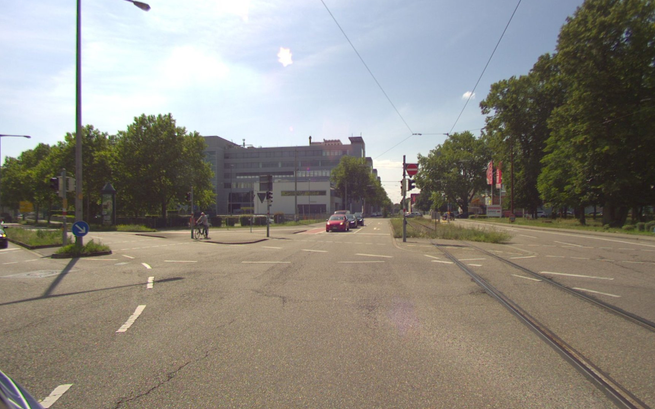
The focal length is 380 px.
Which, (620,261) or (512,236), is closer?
(620,261)

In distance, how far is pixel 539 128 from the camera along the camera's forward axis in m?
53.9

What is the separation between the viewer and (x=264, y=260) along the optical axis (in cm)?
1240

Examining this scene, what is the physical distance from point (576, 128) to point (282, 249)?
33.9m

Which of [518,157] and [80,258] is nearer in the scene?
[80,258]

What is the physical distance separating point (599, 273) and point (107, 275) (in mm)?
11964

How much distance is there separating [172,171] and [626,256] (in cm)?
4909

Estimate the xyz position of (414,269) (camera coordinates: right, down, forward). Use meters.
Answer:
(2.31, 1.67, 10.09)

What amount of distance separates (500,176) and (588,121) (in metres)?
40.2

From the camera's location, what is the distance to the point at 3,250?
17691 millimetres

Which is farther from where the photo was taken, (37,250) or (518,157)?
(518,157)

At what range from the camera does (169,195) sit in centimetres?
5178

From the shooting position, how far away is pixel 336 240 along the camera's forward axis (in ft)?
74.3

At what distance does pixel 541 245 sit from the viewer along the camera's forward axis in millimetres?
17552

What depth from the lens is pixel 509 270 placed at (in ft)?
31.8

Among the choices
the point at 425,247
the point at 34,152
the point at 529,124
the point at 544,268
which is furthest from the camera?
the point at 34,152

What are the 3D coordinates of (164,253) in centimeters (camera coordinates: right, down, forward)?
(-673, 198, 1557)

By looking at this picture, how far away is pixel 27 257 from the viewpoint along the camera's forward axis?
14.5m

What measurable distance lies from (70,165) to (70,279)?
45.4 m

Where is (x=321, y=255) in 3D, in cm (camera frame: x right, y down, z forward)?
(-23, 180, 1379)

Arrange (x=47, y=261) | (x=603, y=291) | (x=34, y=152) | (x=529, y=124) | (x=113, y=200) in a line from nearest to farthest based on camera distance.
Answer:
(x=603, y=291)
(x=47, y=261)
(x=113, y=200)
(x=529, y=124)
(x=34, y=152)

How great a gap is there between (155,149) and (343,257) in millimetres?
45577

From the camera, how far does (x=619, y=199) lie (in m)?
35.4
